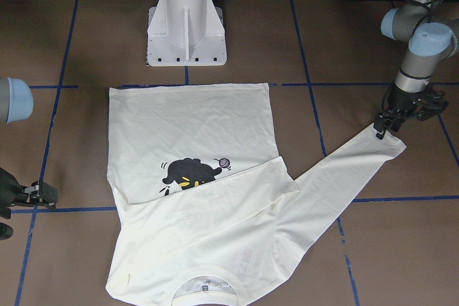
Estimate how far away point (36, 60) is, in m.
1.01
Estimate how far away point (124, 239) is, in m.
0.78
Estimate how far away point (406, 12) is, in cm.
82.7
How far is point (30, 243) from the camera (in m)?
0.78
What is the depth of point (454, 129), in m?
0.97
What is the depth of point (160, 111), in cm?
95.4
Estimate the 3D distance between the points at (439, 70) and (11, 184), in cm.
129.9
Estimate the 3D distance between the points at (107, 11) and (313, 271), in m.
1.08
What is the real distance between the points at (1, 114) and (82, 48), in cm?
60.2
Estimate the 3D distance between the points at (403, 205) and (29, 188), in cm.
91.4
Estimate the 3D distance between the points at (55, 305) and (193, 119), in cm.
59.6
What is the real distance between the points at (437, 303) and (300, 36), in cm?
90.5
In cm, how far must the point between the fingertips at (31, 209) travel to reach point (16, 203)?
9.2
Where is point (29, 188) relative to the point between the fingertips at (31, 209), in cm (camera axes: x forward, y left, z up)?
-8.6, -4.5, 5.1
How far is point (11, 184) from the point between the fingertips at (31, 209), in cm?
14.2
